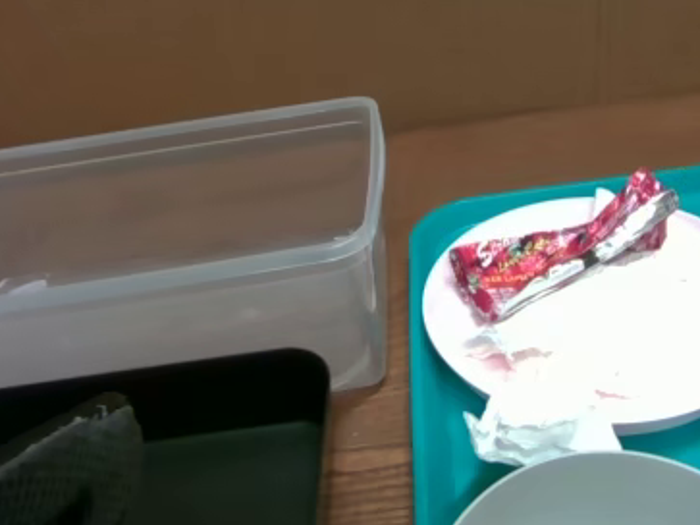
sideways move needed to align with the white plate at <699, 292>? Answer in cm.
Answer:
14 centimetres to the right, roughly.
Does the red-and-white wrapper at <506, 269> appear on the left or right relative to the tool tip?
Answer:
That's right.
How much more forward travel do the fingers need to be level with the red-and-white wrapper? Answer in cm.
Answer:
The red-and-white wrapper: 23 centimetres.
What's the depth of the white plate at <699, 292> in this frame? Answer in cm.
Answer:
The depth is 35 centimetres.
